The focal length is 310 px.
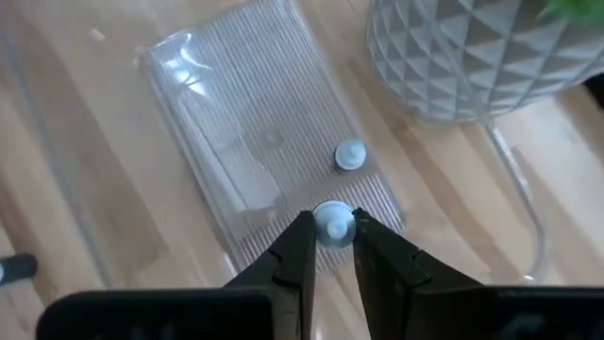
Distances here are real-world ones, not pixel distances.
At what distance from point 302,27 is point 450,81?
0.121 metres

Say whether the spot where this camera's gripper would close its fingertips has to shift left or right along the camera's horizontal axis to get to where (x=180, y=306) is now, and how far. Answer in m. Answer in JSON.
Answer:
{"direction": "left", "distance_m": 0.025}

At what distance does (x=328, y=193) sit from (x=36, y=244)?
20.4cm

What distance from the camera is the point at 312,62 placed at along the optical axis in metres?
0.224

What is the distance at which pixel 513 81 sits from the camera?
13.9 cm

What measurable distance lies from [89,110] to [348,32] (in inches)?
7.76

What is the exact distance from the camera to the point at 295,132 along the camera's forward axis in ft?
0.719

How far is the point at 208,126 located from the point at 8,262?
0.153 meters

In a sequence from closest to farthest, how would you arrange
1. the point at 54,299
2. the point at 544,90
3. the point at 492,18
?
the point at 492,18, the point at 544,90, the point at 54,299

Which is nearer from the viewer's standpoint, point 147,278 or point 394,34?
point 394,34

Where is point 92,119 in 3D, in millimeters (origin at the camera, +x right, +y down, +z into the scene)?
(-154, -37, 217)

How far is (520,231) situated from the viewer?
0.708 feet

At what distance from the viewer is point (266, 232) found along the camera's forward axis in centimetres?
21.2

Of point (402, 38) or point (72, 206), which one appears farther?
point (72, 206)

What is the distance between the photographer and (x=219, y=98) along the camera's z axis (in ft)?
0.723

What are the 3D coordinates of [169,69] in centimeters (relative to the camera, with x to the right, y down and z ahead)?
(-10.0, -7.4, 22.2)

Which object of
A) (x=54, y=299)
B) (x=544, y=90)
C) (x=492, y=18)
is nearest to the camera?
(x=492, y=18)

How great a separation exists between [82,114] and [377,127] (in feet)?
0.697

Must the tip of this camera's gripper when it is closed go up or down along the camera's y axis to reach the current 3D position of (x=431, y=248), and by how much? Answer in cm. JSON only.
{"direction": "down", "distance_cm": 3.6}

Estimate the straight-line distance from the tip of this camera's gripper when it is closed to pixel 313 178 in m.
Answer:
0.108

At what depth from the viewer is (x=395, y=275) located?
0.065 metres

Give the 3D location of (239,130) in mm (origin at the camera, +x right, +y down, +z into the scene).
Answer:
(-48, -28, 218)

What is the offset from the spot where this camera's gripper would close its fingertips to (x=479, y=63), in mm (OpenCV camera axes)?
(66, -66, 26)

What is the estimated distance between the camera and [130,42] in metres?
0.223

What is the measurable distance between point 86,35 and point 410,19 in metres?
0.227

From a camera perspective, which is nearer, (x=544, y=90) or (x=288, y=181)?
(x=544, y=90)

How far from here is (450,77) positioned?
15.4 centimetres
